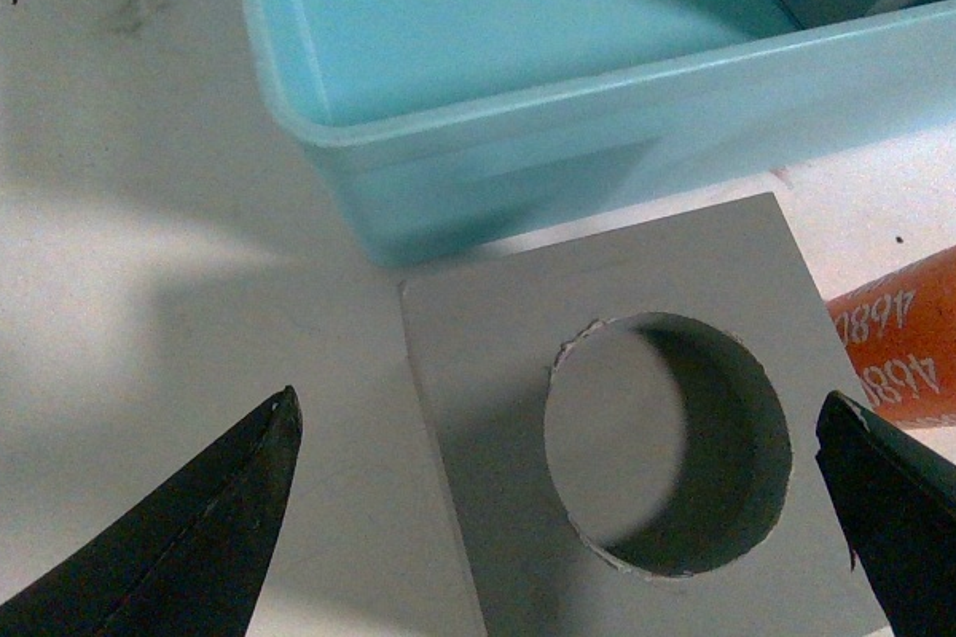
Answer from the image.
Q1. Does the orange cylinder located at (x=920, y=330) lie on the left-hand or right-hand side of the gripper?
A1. Right.

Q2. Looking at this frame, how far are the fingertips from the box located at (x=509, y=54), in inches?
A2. 6.9 inches.

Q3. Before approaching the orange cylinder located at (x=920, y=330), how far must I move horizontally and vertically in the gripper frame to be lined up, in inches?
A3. Right: 3.9 inches, down: 0.9 inches.

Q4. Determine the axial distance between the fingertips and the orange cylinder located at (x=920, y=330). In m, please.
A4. 0.050 metres.

